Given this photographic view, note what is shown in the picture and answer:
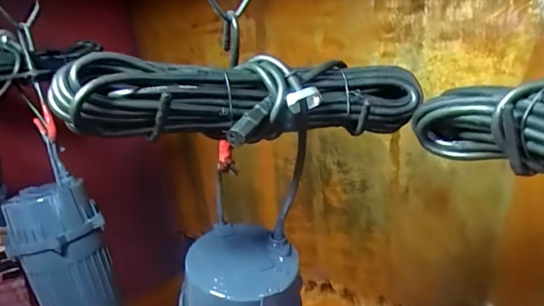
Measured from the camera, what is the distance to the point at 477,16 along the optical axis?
102.6 centimetres

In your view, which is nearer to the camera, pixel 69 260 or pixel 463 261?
pixel 69 260

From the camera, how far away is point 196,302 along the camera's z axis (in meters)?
0.50

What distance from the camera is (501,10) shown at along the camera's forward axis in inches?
39.38

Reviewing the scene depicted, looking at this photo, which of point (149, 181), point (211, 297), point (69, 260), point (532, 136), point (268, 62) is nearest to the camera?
point (532, 136)

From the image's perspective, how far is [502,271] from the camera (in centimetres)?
117.1

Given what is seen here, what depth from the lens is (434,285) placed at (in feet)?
4.31

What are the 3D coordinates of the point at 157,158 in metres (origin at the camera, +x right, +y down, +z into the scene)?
(-0.434, 0.022, 1.709)

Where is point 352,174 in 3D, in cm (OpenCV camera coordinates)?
(23.3, 6.3, 131.1)

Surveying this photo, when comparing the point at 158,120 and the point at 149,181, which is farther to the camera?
the point at 149,181

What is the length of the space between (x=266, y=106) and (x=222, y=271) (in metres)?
0.21

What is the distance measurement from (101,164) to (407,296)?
1.18 meters

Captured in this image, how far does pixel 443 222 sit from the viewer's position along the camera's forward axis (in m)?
1.25

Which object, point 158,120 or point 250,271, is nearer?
point 158,120

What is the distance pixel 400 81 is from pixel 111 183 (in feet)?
4.88

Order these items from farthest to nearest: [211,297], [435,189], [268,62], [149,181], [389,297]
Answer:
[149,181] → [389,297] → [435,189] → [211,297] → [268,62]

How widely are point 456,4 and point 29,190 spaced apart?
972 mm

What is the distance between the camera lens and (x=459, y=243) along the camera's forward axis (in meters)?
1.24

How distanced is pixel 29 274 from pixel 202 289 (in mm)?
408

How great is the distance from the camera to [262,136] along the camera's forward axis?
433 mm

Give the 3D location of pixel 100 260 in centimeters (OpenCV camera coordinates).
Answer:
(-29.7, 18.6, 78.1)

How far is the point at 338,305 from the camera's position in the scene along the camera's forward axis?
5.424ft

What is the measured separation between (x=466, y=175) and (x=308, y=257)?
600 millimetres
